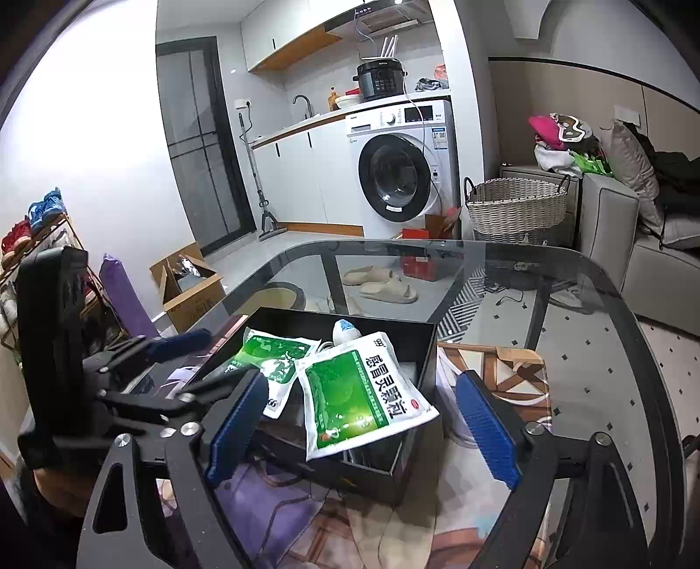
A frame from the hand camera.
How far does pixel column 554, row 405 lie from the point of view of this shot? 57.8 centimetres.
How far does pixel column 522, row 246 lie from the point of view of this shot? 44.5 centimetres.
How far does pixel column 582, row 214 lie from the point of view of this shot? 91.3 centimetres.
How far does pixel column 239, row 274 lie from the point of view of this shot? 171.8 centimetres.
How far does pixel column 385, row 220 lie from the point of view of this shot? 148.0 centimetres.
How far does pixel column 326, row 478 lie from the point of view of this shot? 15.3 centimetres.
